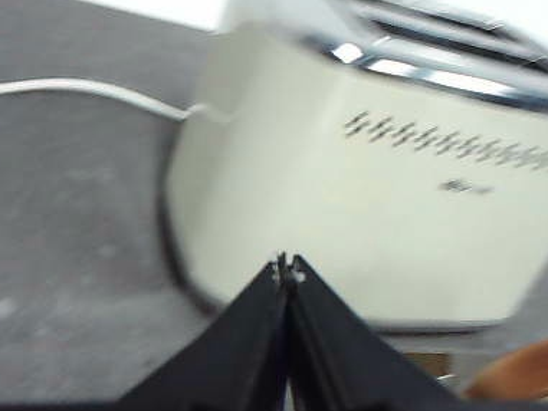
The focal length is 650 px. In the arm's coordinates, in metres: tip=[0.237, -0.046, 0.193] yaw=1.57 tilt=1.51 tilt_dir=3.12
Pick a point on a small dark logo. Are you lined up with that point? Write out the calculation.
Small dark logo: pixel (460, 186)
Where the gripper would land if lowered straight down: below the image
Offset right in the image ≈ 0.113 m
Offset up in the image ≈ 0.195 m
Image right, in the arm's axes = (cos(yaw), sin(yaw)) = (cos(1.57), sin(1.57)) = (0.001, 1.000)
Image up, in the arm's axes = (-sin(yaw), cos(yaw)) = (-1.000, 0.001)
Move = offset right * image right + offset up * image up = 0.113 * (0.001, 1.000) + 0.195 * (-1.000, 0.001) = (-0.195, 0.113) m
New position = tip + move = (0.237, -0.046) + (-0.195, 0.113) = (0.042, 0.067) m
Distance to move = sqrt((-0.195)^2 + 0.113^2) = 0.225 m
Lined up (within 0.02 m)? 0.225 >= 0.02, so no
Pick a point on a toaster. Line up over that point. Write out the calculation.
Toaster: pixel (393, 190)
Where the gripper would land if lowered straight down: below the image
Offset right in the image ≈ 0.076 m
Offset up in the image ≈ 0.183 m
Image right, in the arm's axes = (cos(yaw), sin(yaw)) = (cos(1.57), sin(1.57)) = (0.001, 1.000)
Image up, in the arm's axes = (-sin(yaw), cos(yaw)) = (-1.000, 0.001)
Move = offset right * image right + offset up * image up = 0.076 * (0.001, 1.000) + 0.183 * (-1.000, 0.001) = (-0.183, 0.076) m
New position = tip + move = (0.237, -0.046) + (-0.183, 0.076) = (0.054, 0.030) m
Distance to move = sqrt((-0.183)^2 + 0.076^2) = 0.198 m
Already lined up (within 0.02 m)? 0.198 >= 0.02, so no
